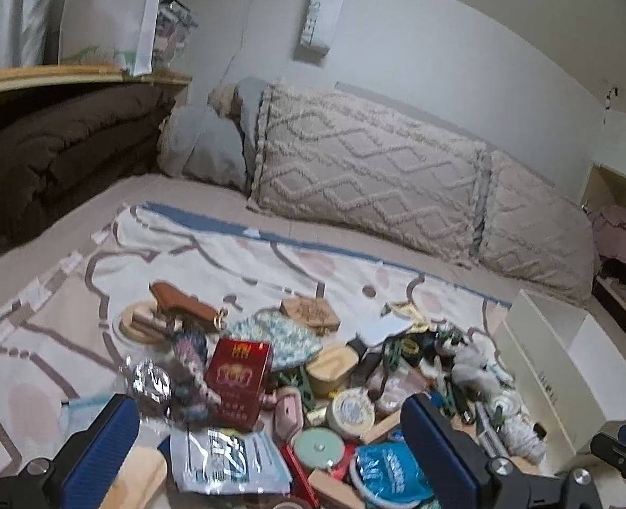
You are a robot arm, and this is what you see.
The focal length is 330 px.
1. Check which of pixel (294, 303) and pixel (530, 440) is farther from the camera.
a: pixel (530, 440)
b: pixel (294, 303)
b
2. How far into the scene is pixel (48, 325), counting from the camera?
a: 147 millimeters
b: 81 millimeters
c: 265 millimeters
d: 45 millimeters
c
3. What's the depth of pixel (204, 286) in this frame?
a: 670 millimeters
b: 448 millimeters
b
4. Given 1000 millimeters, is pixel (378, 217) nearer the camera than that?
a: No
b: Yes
b
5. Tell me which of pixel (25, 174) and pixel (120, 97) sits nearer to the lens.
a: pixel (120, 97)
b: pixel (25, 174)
b
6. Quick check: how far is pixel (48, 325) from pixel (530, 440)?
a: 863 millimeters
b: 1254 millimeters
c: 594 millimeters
c
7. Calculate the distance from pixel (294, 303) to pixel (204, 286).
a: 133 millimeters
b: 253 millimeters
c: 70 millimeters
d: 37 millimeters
a
